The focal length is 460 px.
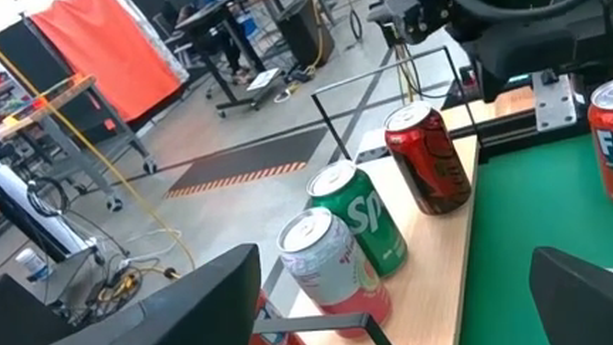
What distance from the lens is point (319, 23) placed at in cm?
451.1

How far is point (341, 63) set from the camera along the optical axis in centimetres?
430.4

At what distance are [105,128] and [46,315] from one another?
7.706 ft

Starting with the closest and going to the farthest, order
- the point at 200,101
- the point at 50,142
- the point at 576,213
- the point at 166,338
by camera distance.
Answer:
1. the point at 166,338
2. the point at 576,213
3. the point at 50,142
4. the point at 200,101

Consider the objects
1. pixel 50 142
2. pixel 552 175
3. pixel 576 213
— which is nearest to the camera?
pixel 576 213

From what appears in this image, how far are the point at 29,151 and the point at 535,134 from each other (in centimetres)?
453.8

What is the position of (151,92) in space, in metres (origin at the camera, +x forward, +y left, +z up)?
(5.461, 1.750, 0.902)

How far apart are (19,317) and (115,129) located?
236.6 centimetres

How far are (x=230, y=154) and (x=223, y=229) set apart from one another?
1.128 m

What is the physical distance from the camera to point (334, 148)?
2.978 metres

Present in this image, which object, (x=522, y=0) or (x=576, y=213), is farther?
(x=576, y=213)

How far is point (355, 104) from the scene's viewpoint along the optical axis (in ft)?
11.194

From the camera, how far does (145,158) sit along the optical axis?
15.069 ft

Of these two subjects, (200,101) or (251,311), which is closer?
(251,311)

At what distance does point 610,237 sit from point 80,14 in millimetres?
5612

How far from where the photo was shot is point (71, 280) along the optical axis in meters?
3.094

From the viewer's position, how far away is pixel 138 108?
5.355 m

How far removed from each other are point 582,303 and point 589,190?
1.606 feet

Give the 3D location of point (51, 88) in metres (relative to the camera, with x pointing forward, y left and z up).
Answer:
(4.118, 2.133, 0.704)

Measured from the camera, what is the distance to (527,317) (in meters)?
0.408

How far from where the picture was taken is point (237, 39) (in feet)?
14.069

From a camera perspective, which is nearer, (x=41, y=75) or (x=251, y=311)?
(x=251, y=311)

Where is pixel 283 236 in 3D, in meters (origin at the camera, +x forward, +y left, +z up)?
(0.415, 0.020, -0.057)
